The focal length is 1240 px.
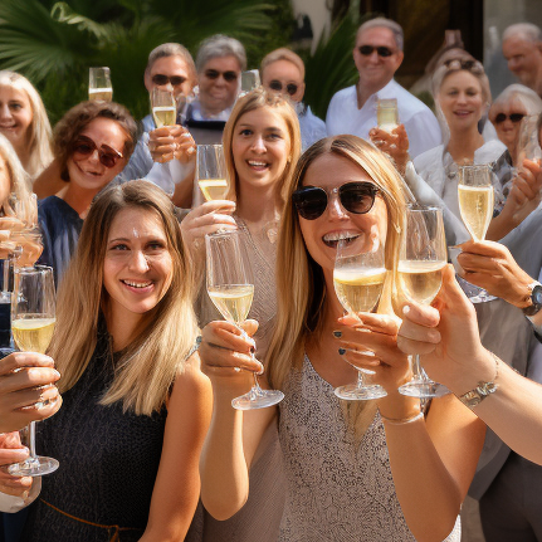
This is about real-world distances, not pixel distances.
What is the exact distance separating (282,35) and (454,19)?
1875mm

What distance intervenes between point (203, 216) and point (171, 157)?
3.88 feet

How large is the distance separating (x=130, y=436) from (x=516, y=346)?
146 centimetres

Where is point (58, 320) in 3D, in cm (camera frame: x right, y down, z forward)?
(-51, 12, 305)

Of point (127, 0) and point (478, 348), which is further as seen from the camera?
point (127, 0)

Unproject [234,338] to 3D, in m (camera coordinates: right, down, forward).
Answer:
(-0.07, 0.13, 2.46)

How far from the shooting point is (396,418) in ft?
7.96

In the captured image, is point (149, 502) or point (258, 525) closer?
point (149, 502)

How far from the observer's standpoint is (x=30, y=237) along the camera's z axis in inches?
150

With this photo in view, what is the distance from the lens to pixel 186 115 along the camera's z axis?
20.8 ft

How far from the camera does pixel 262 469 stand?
359 cm

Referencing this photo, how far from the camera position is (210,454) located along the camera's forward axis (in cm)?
270

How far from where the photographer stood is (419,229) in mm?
2334

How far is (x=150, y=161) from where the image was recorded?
5.40 meters

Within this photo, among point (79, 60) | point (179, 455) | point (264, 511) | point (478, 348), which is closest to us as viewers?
point (478, 348)

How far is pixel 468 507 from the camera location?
6184mm

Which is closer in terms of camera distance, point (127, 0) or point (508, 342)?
point (508, 342)

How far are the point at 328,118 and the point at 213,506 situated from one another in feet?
15.0

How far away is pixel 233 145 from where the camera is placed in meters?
4.32

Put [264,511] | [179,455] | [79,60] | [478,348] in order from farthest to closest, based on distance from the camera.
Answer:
[79,60] → [264,511] → [179,455] → [478,348]

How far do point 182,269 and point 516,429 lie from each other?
103cm

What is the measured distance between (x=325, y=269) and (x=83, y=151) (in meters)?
2.03

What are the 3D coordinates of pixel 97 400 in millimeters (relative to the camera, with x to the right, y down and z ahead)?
(-392, 289, 2862)
